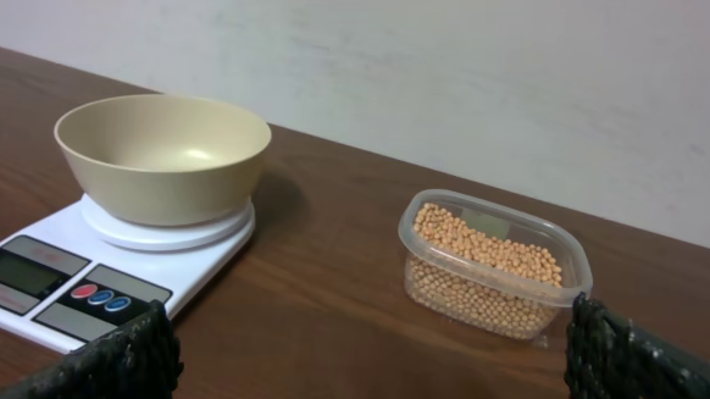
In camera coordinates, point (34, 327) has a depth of 26 cm.
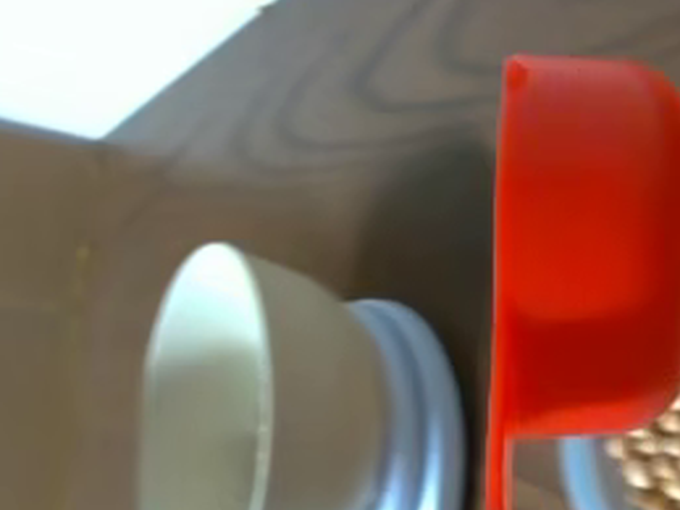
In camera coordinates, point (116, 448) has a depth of 91 cm.
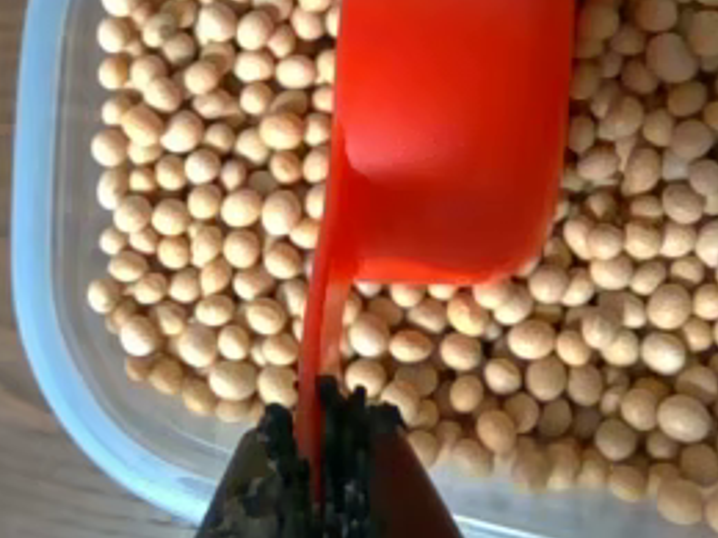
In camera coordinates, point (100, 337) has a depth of 16 cm.
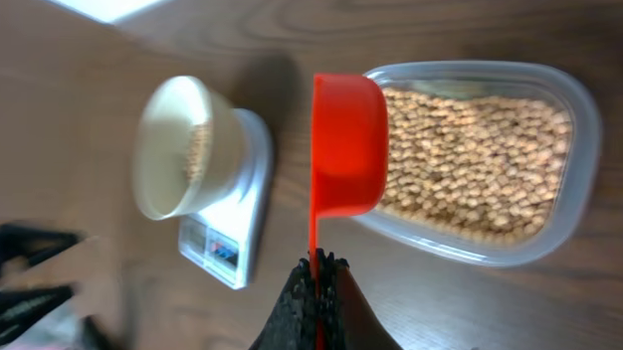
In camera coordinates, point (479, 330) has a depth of 24 cm.
